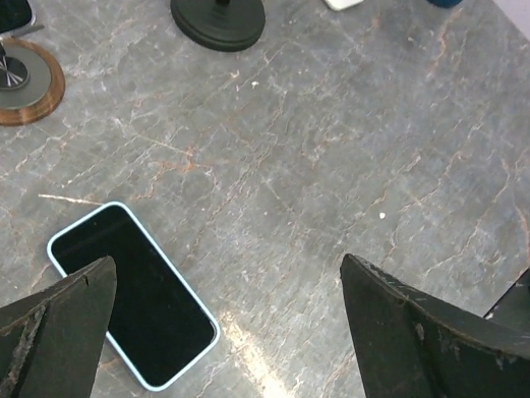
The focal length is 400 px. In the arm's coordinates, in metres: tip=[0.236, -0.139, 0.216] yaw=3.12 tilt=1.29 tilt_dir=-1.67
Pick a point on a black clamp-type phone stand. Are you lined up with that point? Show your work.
Black clamp-type phone stand: at (219, 11)
Where the gripper would land if lowered vertically: (170, 328)
Gap right in the picture ≈ 0.032 m
Gap up in the picture ≈ 0.345 m
Picture right, in the arm's axes = (cos(yaw), sin(yaw)) = (cos(3.12), sin(3.12)) = (-1.000, 0.022)
Picture up, in the arm's axes = (-sin(yaw), cos(yaw)) = (-0.022, -1.000)
Move = gap right · picture right + gap up · picture up = 0.032 · (-1.000, 0.022) + 0.345 · (-0.022, -1.000) = (-0.040, -0.344) m
Target = tip + move = (0.236, -0.139) + (-0.040, -0.344) = (0.196, -0.483) m
Length of the move = √((-0.040)² + (-0.344)²) = 0.346 m
Lined up (within 0.02 m)? 0.346 ≥ 0.02, so no
